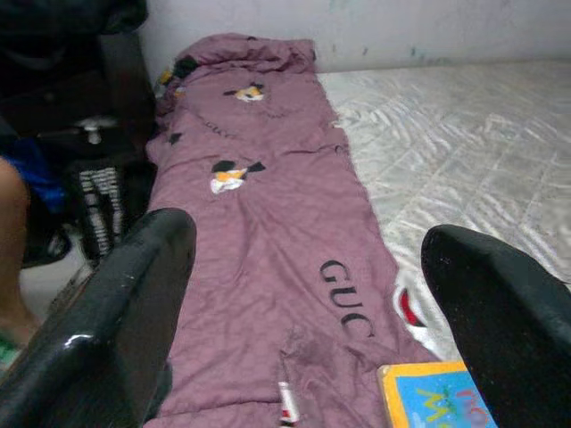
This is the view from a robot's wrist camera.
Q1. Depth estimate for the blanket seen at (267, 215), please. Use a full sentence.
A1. The depth of the blanket seen at (267, 215) is 0.645 m.

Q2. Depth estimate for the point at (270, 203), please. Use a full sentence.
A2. The depth of the point at (270, 203) is 0.670 m.

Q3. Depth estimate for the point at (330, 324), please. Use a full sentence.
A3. The depth of the point at (330, 324) is 0.465 m.

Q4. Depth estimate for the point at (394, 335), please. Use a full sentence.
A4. The depth of the point at (394, 335) is 0.456 m.

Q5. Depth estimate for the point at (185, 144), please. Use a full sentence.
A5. The depth of the point at (185, 144) is 0.849 m.

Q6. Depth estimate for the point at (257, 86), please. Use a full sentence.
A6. The depth of the point at (257, 86) is 1.095 m.

